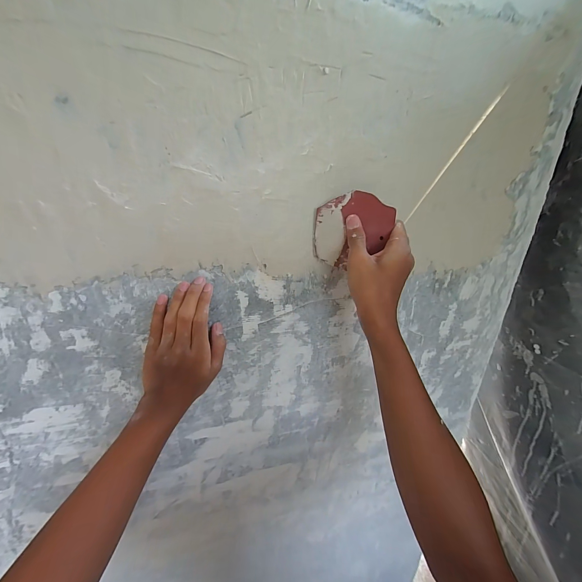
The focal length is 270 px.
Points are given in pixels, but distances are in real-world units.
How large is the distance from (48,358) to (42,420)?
0.292ft

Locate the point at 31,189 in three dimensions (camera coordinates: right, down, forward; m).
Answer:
(-0.248, -0.098, 0.260)

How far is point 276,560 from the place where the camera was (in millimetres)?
580

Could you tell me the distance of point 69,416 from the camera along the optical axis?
0.342 metres

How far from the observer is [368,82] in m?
0.313

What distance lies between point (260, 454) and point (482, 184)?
0.555m

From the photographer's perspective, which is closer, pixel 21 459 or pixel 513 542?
pixel 21 459

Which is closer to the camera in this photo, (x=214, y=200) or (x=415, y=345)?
(x=214, y=200)

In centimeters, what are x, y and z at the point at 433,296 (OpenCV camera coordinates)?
(23.9, 0.9, 45.3)

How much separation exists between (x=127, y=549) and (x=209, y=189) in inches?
22.54

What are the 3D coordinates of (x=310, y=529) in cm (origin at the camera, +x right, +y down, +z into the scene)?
(4.0, 49.8, 56.7)

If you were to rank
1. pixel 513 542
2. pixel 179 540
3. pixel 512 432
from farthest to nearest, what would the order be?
pixel 513 542, pixel 512 432, pixel 179 540

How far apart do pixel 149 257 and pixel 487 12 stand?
494 mm

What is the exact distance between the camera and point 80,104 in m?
0.249

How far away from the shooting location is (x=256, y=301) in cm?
36.8

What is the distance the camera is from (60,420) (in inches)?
13.38

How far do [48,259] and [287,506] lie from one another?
566 millimetres

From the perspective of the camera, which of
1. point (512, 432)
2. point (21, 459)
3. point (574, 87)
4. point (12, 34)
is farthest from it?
point (512, 432)

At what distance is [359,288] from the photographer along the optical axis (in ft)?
0.992

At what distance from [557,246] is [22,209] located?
2.496ft

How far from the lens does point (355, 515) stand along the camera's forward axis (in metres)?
0.596

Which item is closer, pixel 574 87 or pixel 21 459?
pixel 21 459

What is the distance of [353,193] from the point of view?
0.321m
